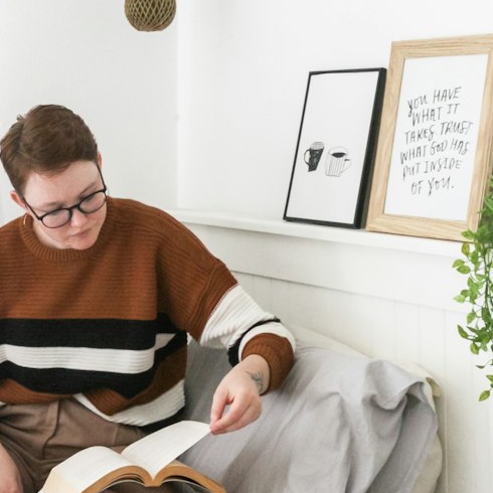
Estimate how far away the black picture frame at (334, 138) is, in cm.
226.0
